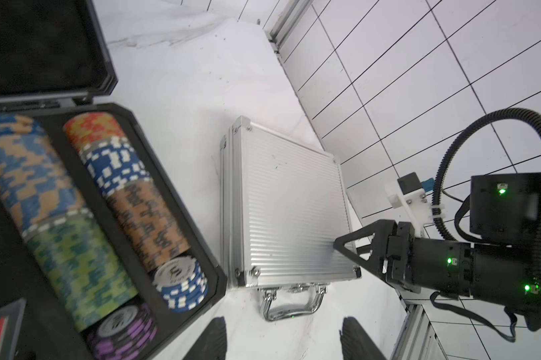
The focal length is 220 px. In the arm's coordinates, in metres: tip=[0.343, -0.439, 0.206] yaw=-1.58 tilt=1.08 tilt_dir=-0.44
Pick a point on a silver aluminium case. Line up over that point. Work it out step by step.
Silver aluminium case: pixel (286, 206)
Going straight down, the gripper lands at: (165, 321)
Gap right in the picture ≈ 0.111 m
Gap up in the picture ≈ 0.127 m
Picture right, in the arm's axes = (cos(yaw), sin(yaw)) = (cos(-1.58), sin(-1.58)) = (-0.009, -1.000)
Picture up, in the arm's axes = (-sin(yaw), cos(yaw)) = (1.000, -0.009)
Move = gap right * picture right + gap up * picture up = 0.111 * (-0.009, -1.000) + 0.127 * (1.000, -0.009) = (0.126, -0.112) m
New position = tip + move = (0.343, -0.439) + (0.126, -0.112) = (0.469, -0.551) m
Distance to move = sqrt(0.126^2 + (-0.112)^2) = 0.169 m
Lined up already (within 0.02 m)? 0.169 >= 0.02, so no
